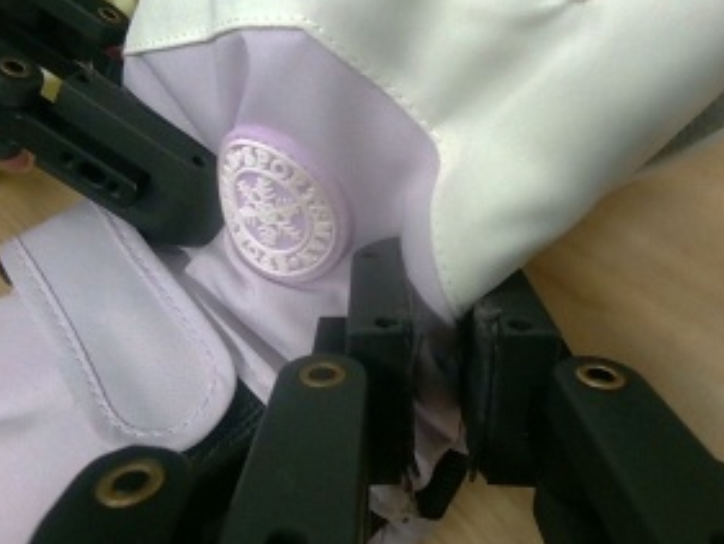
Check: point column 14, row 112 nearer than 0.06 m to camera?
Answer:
No.
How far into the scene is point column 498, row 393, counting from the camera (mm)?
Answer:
78 mm.
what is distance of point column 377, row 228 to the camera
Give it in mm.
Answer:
95 mm.
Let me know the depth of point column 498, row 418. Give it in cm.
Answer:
7.9 cm.
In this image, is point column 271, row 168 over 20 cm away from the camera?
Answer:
No.
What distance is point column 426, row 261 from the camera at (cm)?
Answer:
8.9 cm.
